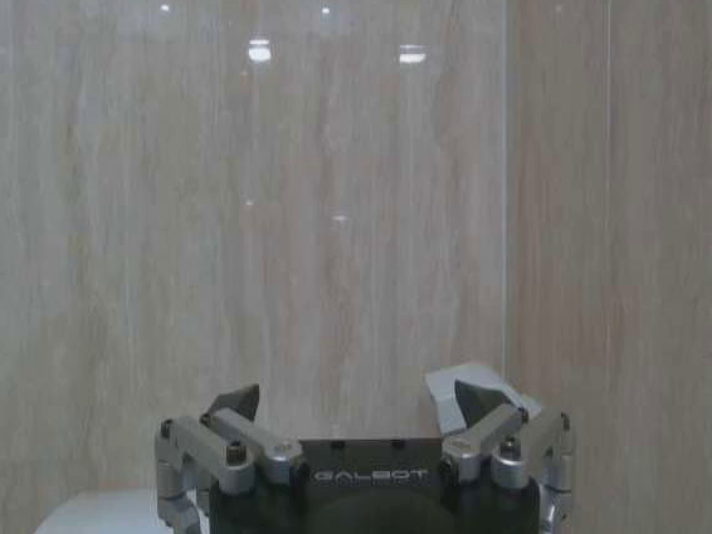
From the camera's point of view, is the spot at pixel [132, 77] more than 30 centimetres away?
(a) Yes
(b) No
a

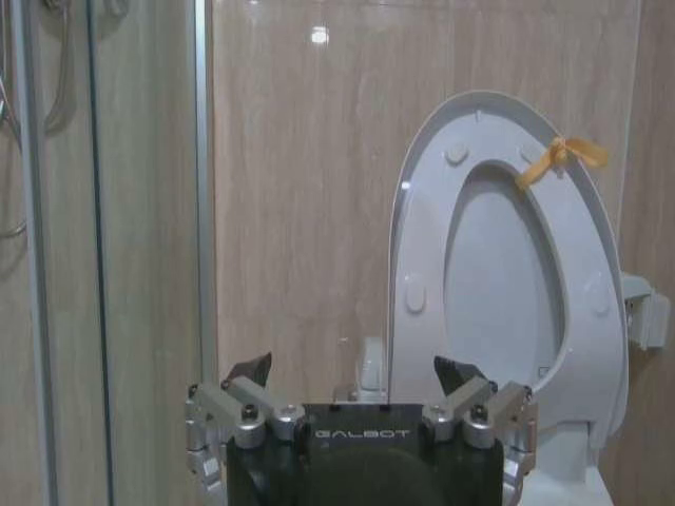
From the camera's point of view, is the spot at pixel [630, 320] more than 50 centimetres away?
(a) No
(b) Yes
b

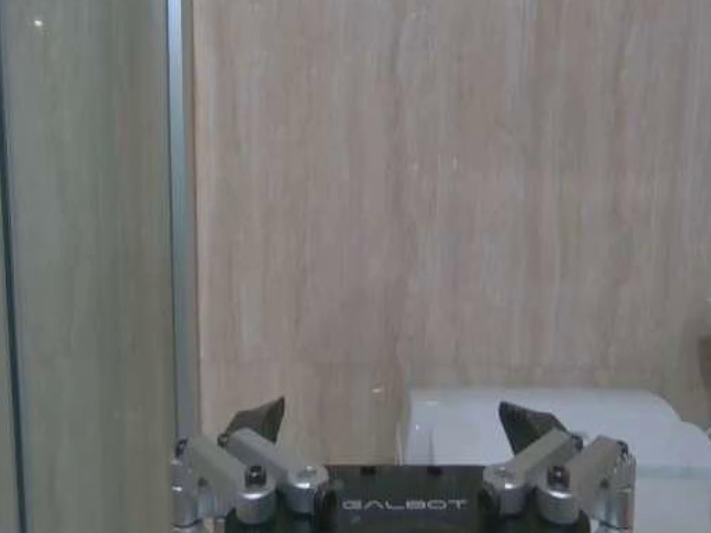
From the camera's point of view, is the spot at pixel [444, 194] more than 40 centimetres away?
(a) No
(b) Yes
b

